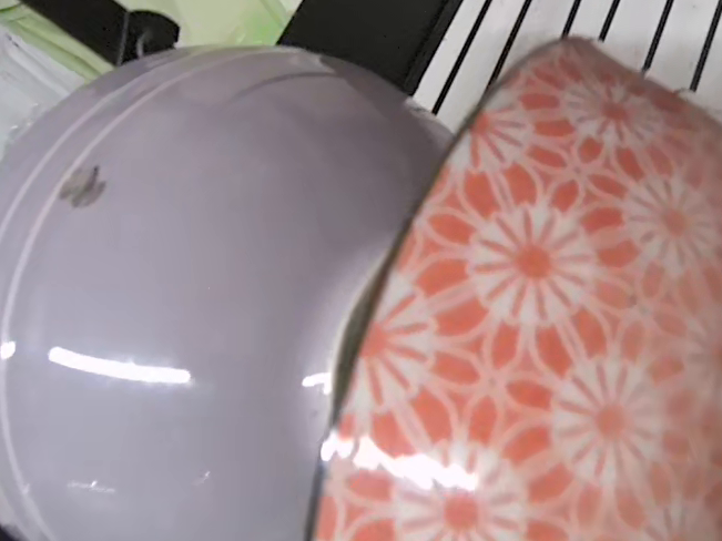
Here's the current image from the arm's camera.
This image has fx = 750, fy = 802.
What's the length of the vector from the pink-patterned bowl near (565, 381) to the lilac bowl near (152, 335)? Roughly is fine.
Around 0.08 m, point to point.
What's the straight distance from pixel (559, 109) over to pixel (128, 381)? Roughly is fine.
Around 0.08 m, point to point.
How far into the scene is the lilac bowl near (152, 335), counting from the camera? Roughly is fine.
0.13 m.
